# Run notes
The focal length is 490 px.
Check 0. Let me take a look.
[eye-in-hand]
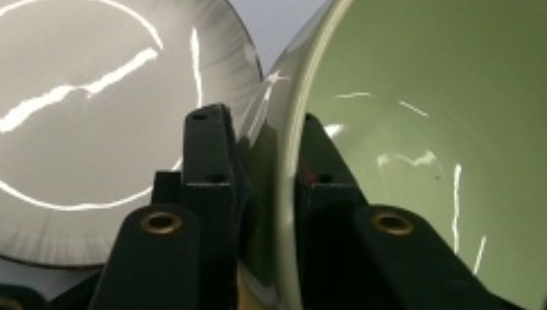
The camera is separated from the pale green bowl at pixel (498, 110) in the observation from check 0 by 20.0 cm.
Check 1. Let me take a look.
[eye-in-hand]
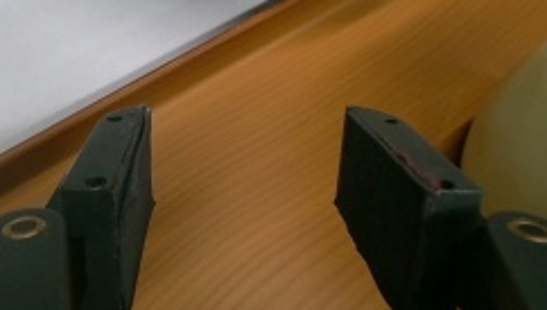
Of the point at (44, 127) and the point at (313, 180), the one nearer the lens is the point at (44, 127).
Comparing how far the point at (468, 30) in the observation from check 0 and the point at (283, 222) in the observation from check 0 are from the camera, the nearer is the point at (283, 222) in the observation from check 0.
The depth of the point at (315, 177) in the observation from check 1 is 22.2 cm.
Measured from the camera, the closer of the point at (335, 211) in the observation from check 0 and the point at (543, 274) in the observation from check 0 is the point at (335, 211) in the observation from check 0.
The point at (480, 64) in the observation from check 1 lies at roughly 27.9 cm from the camera.
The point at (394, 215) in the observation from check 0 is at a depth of 7.8 cm.
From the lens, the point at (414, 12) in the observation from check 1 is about 27.0 cm away.
